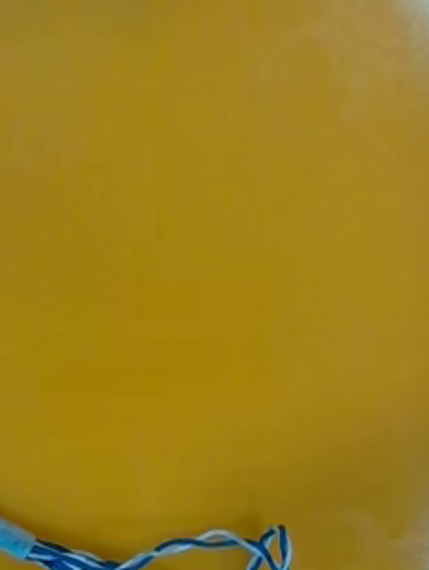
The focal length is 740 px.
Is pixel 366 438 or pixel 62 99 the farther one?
pixel 366 438

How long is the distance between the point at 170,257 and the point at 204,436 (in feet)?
0.131

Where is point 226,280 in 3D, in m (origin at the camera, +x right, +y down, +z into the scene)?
(0.002, -0.001, 0.150)

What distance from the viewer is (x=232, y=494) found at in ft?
0.530

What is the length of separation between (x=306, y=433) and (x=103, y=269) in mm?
57

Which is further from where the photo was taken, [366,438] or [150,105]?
[366,438]

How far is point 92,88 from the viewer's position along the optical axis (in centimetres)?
13.9

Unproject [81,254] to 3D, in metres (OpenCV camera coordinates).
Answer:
(-0.026, -0.006, 0.146)

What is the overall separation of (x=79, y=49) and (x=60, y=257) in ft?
0.127

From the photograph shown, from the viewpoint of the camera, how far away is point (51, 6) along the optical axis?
13.5 centimetres

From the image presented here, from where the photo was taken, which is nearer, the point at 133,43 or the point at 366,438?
the point at 133,43

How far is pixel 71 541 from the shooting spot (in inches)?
6.32

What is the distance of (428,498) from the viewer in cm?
16.7

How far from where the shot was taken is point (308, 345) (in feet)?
0.508

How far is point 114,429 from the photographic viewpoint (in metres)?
0.155

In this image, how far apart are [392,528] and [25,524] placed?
0.084m

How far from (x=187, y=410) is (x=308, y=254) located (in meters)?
0.041

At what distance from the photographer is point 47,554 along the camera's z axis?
0.159 metres

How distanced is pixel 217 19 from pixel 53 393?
0.080 metres

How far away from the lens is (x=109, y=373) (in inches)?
5.99

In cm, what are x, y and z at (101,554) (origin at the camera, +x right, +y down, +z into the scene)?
(-2.6, 6.1, 16.2)
